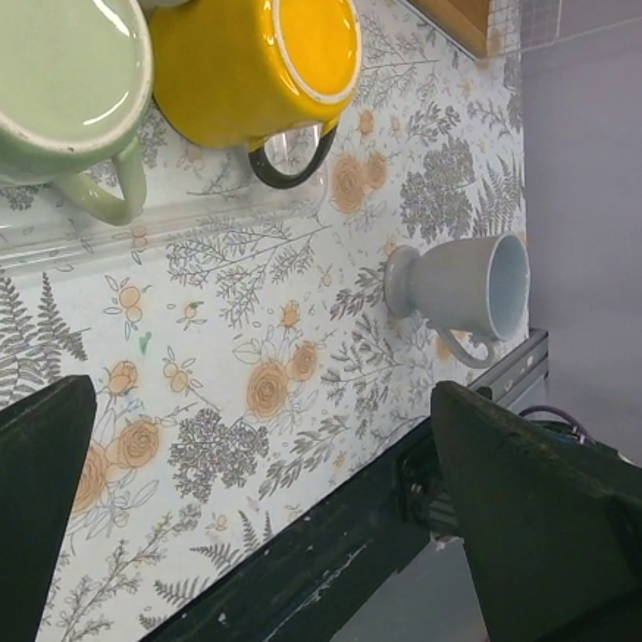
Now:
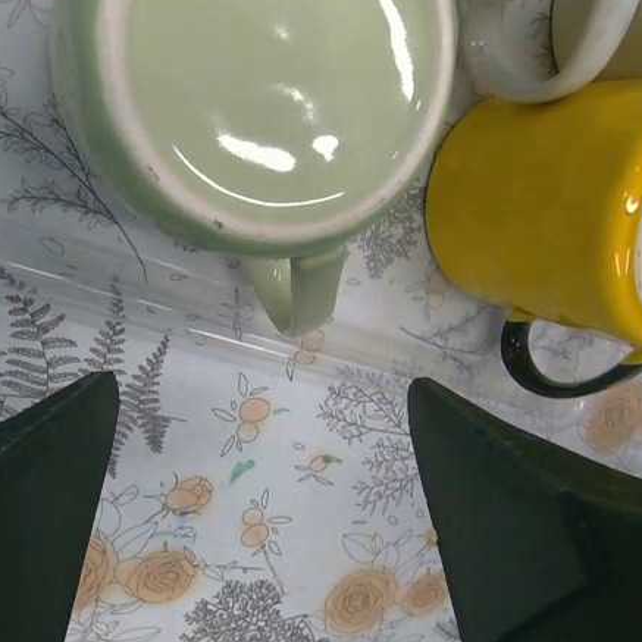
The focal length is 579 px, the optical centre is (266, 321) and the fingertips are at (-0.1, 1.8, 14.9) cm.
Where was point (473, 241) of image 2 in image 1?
[200, 109]
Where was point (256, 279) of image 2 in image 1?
[81, 202]
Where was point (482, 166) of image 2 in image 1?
[179, 56]
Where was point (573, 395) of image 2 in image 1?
[309, 175]
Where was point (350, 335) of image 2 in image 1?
[159, 213]
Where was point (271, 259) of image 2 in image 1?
[102, 163]
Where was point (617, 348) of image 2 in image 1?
[314, 130]
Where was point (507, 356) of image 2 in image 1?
[261, 175]
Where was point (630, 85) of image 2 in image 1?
out of view
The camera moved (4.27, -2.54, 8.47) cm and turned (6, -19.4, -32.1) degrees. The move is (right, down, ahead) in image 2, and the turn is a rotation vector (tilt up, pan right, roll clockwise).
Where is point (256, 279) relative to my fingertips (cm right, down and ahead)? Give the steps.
Same point in image 1: (81, 202)
Lens distortion: small
Corrected for the turn = (81, 202) rotated by (-6, 19.4, 32.1) degrees = (345, 241)
Disparity in x = 345 - 256 = 89 px
Pixels from centre = 345 - 266 = 79 px
Depth = (focal length × move right - pixels from centre × move ahead) / disparity = (579 × 4.27 - 79 × 8.47) / 89 = (2472.33 - 669.13) / 89 = 1803.2 / 89 = 20.3 cm
Right of the camera = (x - centre x) × depth / focal length = (256 - 266) × 20.3 / 579 = -0.4 cm
Down from the camera = (y - centre y) × depth / focal length = (279 - 321) × 20.3 / 579 = -1.5 cm
Offset = (right, down, depth) - fingertips = (-0.4, -1.5, 20.3) - (-0.1, 1.8, 14.9) = (-0.3, -3.3, 5.4) cm
Would the fingertips close on that exact spot? no
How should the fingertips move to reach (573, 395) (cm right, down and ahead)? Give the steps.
Same point in image 1: (309, 175)
Lens distortion: small
Corrected for the turn = (309, 175) rotated by (-6, 19.4, 32.1) degrees = (570, 329)
Disparity in y = 329 - 395 = -66 px
Pixels from centre = 329 - 321 = 8 px
Depth = (focal length × move down - pixels from centre × move ahead) / disparity = (579 × (-2.54) - 8 × 8.47) / (-66) = (-1470.66 - 67.76) / (-66) = -1538.42 / (-66) = 23.3 cm
Right of the camera = (x - centre x) × depth / focal length = (573 - 266) × 23.3 / 579 = 12.4 cm
Down from the camera = (y - centre y) × depth / focal length = (395 - 321) × 23.3 / 579 = 3.0 cm
Offset = (right, down, depth) - fingertips = (12.4, 3.0, 23.3) - (-0.1, 1.8, 14.9) = (12.5, 1.2, 8.4) cm
Would the fingertips close on that exact spot? no
